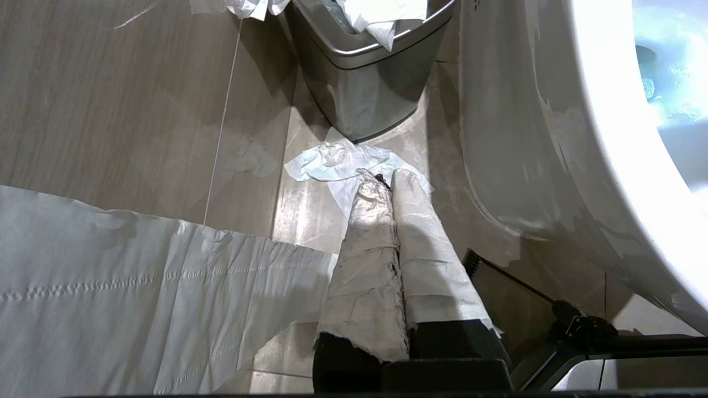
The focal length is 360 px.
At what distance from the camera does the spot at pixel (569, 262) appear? I'd say 68.2 centimetres.
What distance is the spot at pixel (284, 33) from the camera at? The depth is 60.7 centimetres.
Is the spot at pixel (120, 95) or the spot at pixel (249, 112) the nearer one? The spot at pixel (120, 95) is closest.
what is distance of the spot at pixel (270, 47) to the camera The spot at pixel (270, 47) sits about 54.5 centimetres away.
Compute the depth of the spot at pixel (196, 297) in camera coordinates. About 18.1 centimetres from the camera.
